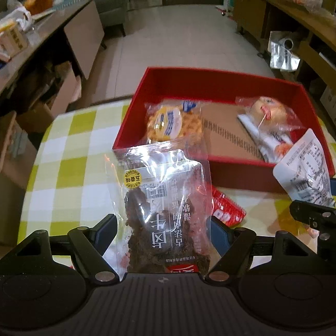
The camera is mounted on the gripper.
- point (x=49, y=104) farther than point (x=63, y=166) by: 22.5cm
- nearer to lens (point (x=50, y=271) / point (x=281, y=95)): point (x=50, y=271)
- greater camera distance (point (x=116, y=59), point (x=285, y=122)): point (x=116, y=59)
- depth of point (x=178, y=43): 97.4cm
